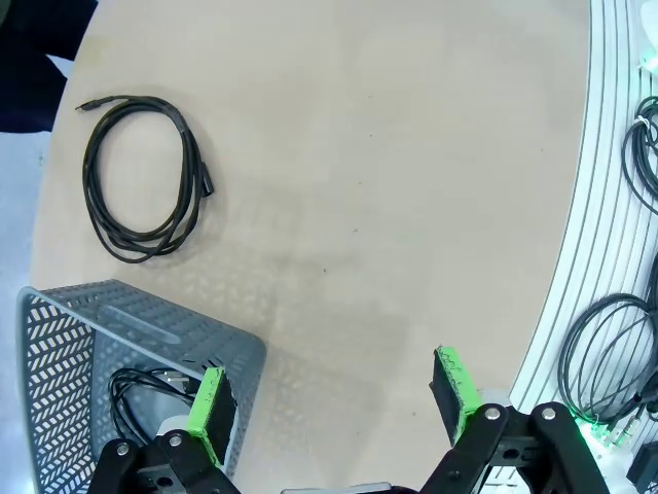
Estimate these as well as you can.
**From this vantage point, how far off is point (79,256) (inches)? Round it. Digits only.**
14

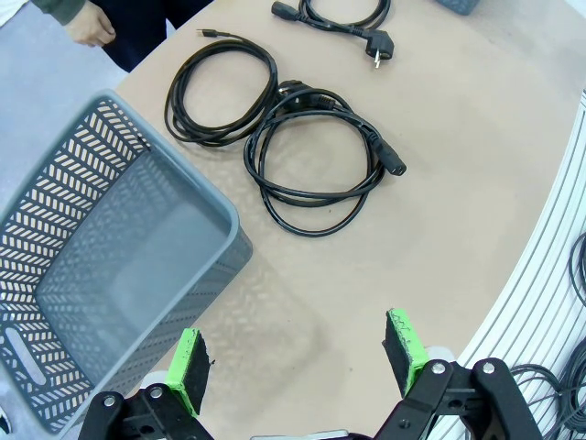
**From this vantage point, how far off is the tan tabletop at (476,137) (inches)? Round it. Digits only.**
15

